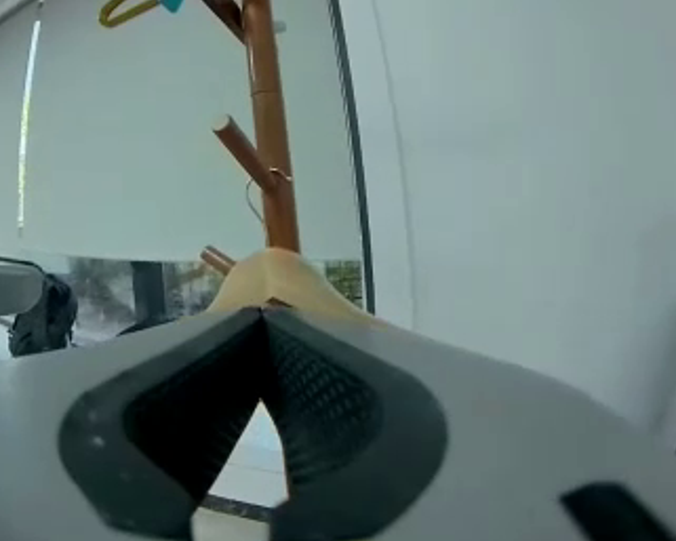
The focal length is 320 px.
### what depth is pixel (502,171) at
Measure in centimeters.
76.2 cm

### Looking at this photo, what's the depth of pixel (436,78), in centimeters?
72.0 cm

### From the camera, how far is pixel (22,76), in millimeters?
1023 mm

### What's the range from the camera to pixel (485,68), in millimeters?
704 mm

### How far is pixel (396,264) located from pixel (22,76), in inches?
86.7 in

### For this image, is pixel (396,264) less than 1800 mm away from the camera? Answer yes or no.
yes

